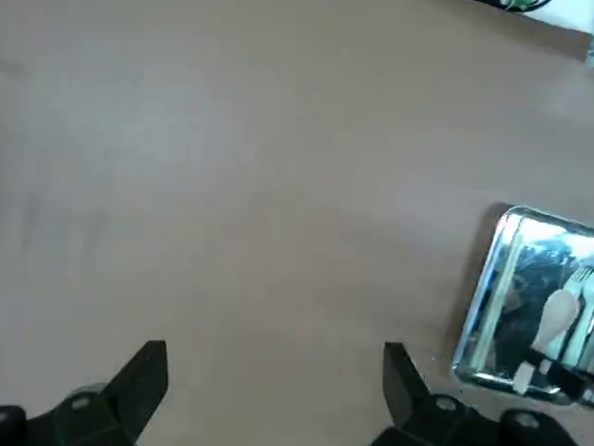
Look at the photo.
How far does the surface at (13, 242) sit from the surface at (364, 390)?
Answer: About 51.7 cm
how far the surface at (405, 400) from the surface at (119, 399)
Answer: About 8.4 cm
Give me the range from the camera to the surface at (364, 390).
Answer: About 52.6 cm
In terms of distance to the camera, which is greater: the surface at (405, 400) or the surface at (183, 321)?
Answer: The surface at (183, 321)
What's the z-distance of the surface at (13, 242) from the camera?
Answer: About 47.7 cm
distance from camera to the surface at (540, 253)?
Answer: About 51.5 cm
